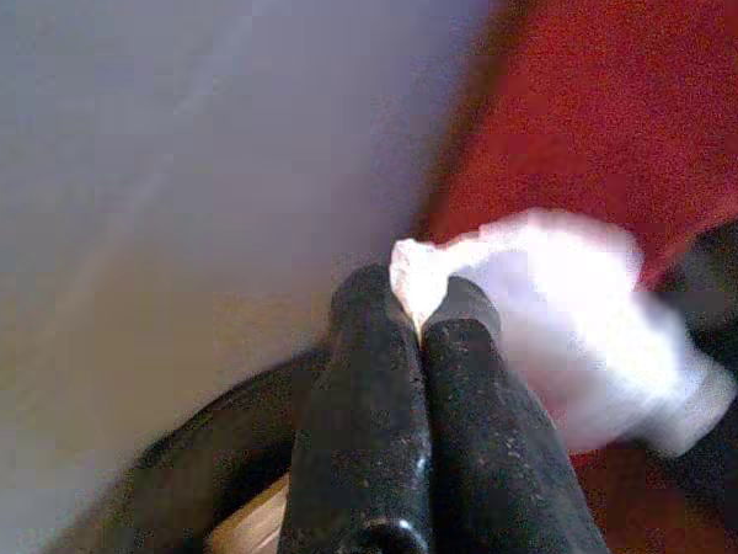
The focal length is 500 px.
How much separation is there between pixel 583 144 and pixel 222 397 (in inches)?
10.76

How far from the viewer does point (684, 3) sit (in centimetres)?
16.2

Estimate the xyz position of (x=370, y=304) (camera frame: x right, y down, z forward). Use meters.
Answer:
(0.000, 0.004, 0.076)

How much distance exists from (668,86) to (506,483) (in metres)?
0.181

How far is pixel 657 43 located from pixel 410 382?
0.176m

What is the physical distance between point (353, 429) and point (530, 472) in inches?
0.81

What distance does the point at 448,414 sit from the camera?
61mm

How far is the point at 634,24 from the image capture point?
0.572 ft

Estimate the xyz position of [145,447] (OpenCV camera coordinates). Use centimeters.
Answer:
(-14.4, 11.0, 31.8)

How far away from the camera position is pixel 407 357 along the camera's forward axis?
0.214 ft

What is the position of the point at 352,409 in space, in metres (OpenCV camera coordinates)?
(-0.002, 0.016, 0.060)

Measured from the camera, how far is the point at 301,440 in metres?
0.062

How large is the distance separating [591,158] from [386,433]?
0.184 meters

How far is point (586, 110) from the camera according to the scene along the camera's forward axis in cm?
19.7

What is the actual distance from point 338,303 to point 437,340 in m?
0.020

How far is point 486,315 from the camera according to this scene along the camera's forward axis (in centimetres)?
8.1

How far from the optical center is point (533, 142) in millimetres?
215

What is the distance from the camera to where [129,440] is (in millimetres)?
301
